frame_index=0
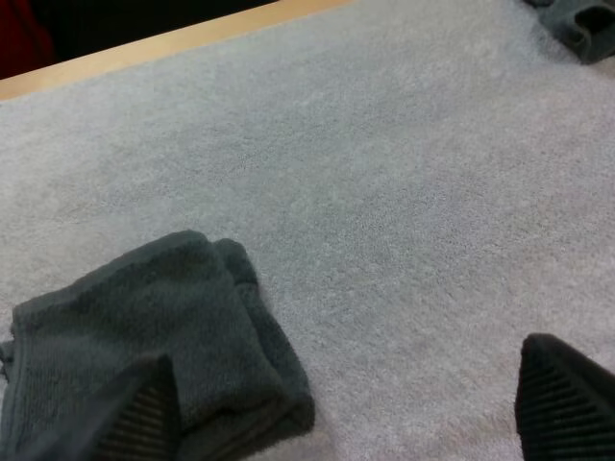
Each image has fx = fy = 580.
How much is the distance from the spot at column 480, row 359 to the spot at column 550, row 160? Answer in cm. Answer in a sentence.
Between the spot at column 480, row 359 and the spot at column 550, row 160, the distance is 19.0cm.
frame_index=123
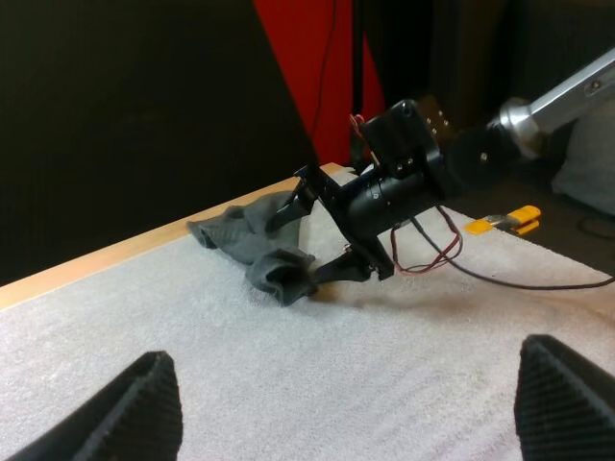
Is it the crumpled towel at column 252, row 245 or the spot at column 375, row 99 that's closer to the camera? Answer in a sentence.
Looking at the crumpled towel at column 252, row 245 and the spot at column 375, row 99, the camera sits closer to the crumpled towel at column 252, row 245.
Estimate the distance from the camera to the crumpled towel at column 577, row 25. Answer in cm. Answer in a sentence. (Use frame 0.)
From where the picture was taken, the crumpled towel at column 577, row 25 is about 50.9cm away.
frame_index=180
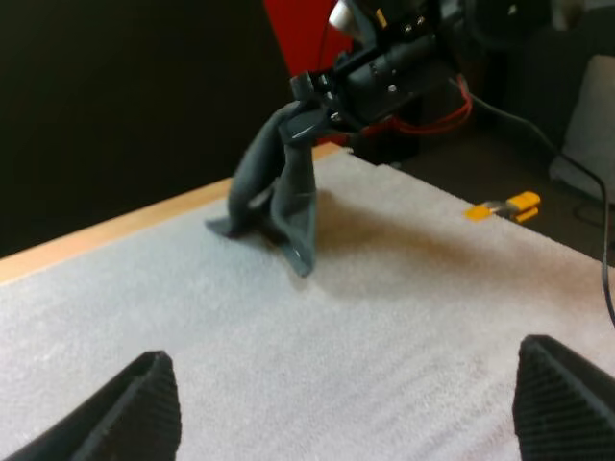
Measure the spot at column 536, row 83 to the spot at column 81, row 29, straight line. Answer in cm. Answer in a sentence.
Going straight from the spot at column 536, row 83 to the spot at column 81, row 29 covers 105.4cm.
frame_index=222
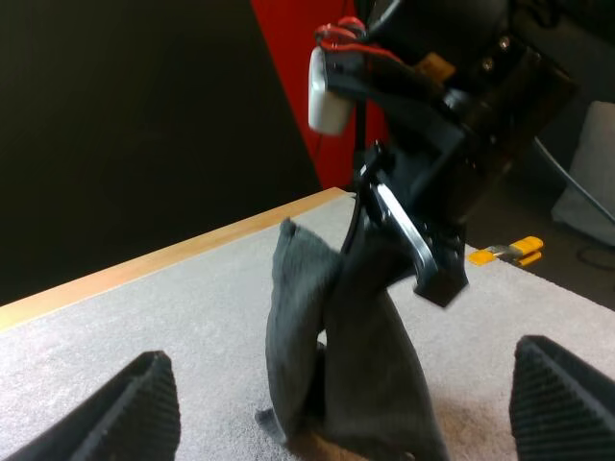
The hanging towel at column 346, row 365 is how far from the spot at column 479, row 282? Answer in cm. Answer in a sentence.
The estimated distance from the hanging towel at column 346, row 365 to the spot at column 479, row 282 is 44.6cm.
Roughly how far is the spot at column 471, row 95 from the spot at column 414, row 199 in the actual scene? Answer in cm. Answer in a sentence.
distance from the spot at column 471, row 95 to the spot at column 414, row 199 is roughly 5.7cm
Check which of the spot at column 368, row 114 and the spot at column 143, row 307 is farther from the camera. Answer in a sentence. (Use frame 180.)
Between the spot at column 143, row 307 and the spot at column 368, row 114, the one that lies farther from the camera is the spot at column 143, row 307.
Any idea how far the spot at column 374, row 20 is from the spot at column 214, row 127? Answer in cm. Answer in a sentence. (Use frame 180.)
The straight-line distance between the spot at column 374, row 20 and the spot at column 214, row 127 is 86.5cm.
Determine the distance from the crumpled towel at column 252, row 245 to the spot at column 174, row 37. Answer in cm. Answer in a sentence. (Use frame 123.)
The crumpled towel at column 252, row 245 and the spot at column 174, row 37 sit about 58.3cm from each other.
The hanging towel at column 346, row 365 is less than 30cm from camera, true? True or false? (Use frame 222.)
false
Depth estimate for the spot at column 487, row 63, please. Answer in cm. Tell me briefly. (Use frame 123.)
The depth of the spot at column 487, row 63 is 151.9cm.
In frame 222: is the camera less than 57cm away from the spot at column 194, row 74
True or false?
false
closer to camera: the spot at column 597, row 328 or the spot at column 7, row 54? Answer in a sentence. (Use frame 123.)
Measured from the camera, the closer of the spot at column 597, row 328 and the spot at column 7, row 54 is the spot at column 597, row 328.
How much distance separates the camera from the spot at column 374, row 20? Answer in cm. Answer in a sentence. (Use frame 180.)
The spot at column 374, row 20 lies at roughly 48.9cm from the camera.
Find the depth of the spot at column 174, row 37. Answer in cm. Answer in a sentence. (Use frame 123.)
The spot at column 174, row 37 is at a depth of 115.3cm.
